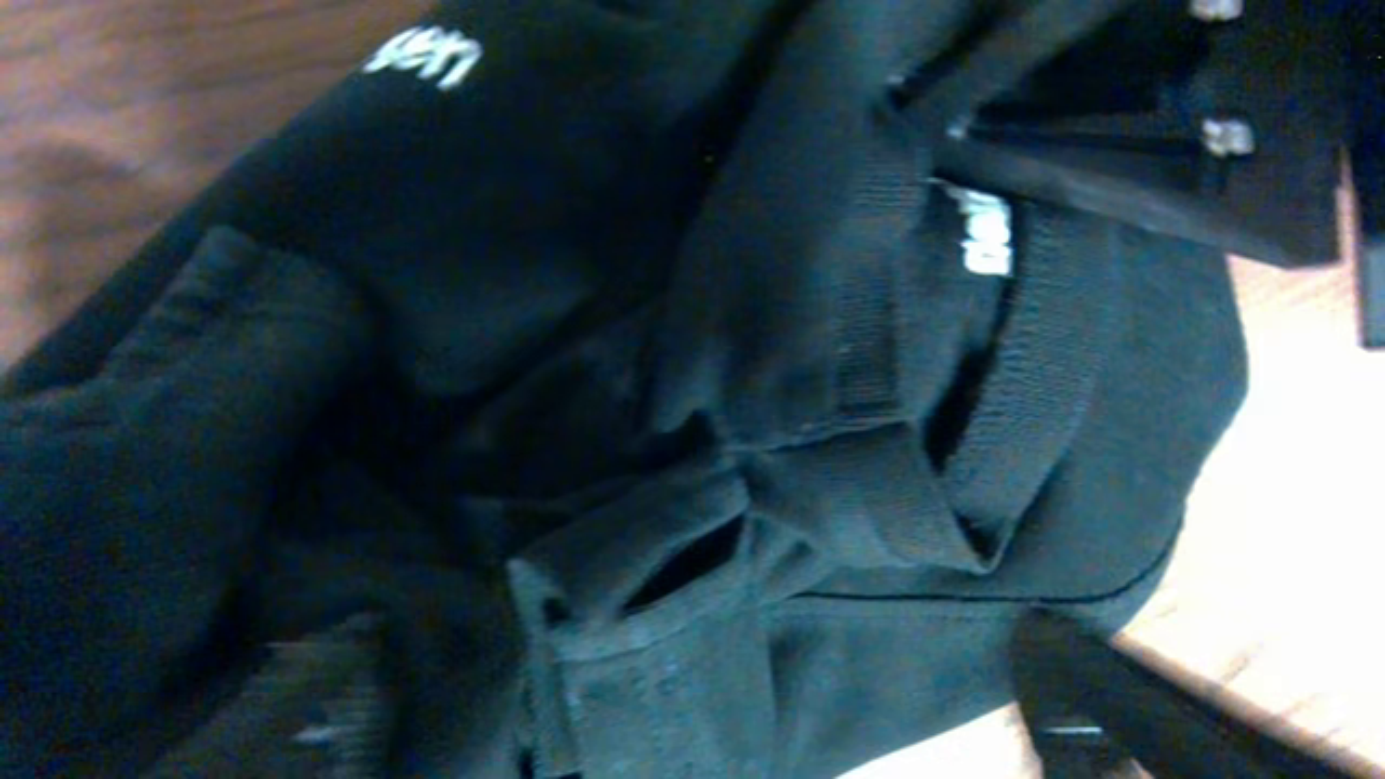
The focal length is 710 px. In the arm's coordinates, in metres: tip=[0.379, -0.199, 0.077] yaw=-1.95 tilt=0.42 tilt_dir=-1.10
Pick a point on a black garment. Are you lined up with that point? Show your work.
Black garment: at (715, 455)
Where the gripper would land: (646, 562)
Gap right in the picture ≈ 0.016 m
Gap up in the picture ≈ 0.015 m
Picture right, in the arm's axes = (cos(yaw), sin(yaw)) = (cos(-1.95), sin(-1.95)) = (-0.370, -0.929)
Picture up, in the arm's axes = (-sin(yaw), cos(yaw)) = (0.929, -0.370)
Move = gap right × picture right + gap up × picture up = 0.016 × (-0.370, -0.929) + 0.015 × (0.929, -0.370) = (0.008, -0.020) m
New position = tip + move = (0.379, -0.199) + (0.008, -0.020) = (0.387, -0.219) m
Distance to move = √(0.008² + (-0.020)²) = 0.022 m
Lined up (within 0.02 m)? 0.022 ≥ 0.02, so no
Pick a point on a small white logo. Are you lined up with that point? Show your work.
Small white logo: at (429, 50)
Where the gripper would land: (646, 562)
Gap right in the picture ≈ -0.034 m
Gap up in the picture ≈ 0.088 m
Picture right, in the arm's axes = (cos(yaw), sin(yaw)) = (cos(-1.95), sin(-1.95)) = (-0.370, -0.929)
Picture up, in the arm's axes = (-sin(yaw), cos(yaw)) = (0.929, -0.370)
Move = gap right × picture right + gap up × picture up = -0.034 × (-0.370, -0.929) + 0.088 × (0.929, -0.370) = (0.094, -0.001) m
New position = tip + move = (0.379, -0.199) + (0.094, -0.001) = (0.473, -0.200) m
Distance to move = √(0.094² + (-0.001)²) = 0.094 m
Lined up (within 0.02 m)? 0.094 ≥ 0.02, so no
